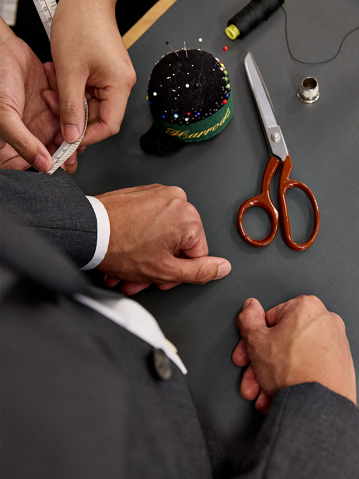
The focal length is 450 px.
**What depth would a depth sensor at the camera report for the tailor's scissors?**
19.0 inches

**What's the depth of the pin cushion at (186,100) in this frame?**
17.5 inches

**Would you say point (81,340) is behind the scissors blade, depth-wise, from the camera's view?**
No

**Where along the depth axis is point (91,379), counting from the camera?**
10.3 inches

**Guess how far point (141,168) is from the lens.**
20.6 inches

